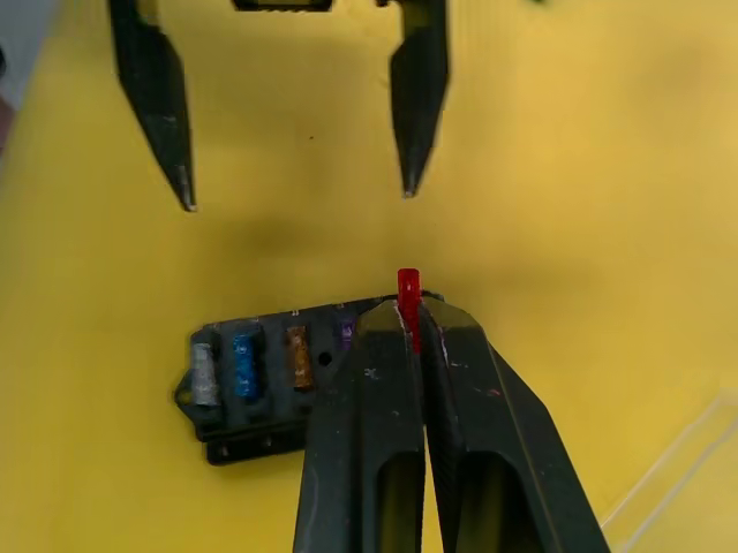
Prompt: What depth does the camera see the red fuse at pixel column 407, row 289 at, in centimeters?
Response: Somewhere near 9.8 cm.

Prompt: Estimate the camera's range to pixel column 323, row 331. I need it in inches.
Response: Its depth is about 6.4 in.

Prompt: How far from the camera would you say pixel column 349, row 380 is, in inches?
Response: It's about 2.7 in away.

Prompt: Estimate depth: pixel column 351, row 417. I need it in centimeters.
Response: Estimated at 6.3 cm.

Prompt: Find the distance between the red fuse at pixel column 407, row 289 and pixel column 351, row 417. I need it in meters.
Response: About 0.040 m apart.

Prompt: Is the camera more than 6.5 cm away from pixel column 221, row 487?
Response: Yes.

